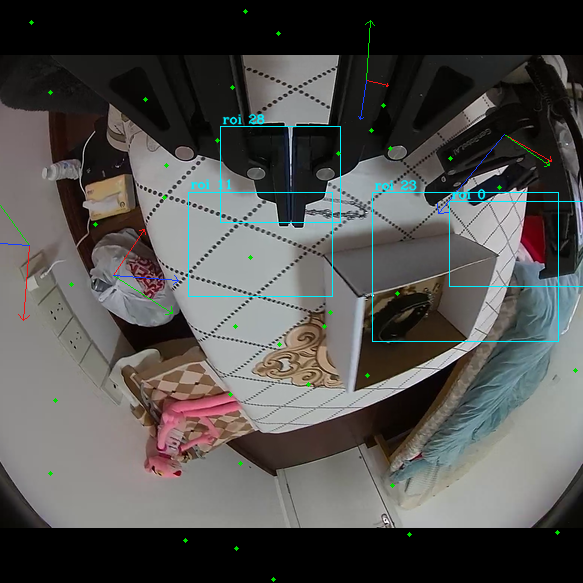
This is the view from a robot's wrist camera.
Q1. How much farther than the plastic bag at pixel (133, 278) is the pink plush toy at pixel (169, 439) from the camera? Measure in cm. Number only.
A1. 8.6

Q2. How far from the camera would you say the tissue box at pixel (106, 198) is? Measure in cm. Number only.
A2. 37.7

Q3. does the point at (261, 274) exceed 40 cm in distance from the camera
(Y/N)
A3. N.

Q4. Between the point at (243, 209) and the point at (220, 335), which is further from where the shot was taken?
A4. point at (220, 335)

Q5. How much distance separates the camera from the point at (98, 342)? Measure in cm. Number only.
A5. 45.1

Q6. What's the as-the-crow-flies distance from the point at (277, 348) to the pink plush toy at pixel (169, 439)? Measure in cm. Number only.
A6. 56.5

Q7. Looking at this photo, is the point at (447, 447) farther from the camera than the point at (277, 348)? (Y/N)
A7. Y.

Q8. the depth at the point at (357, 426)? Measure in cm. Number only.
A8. 154.9

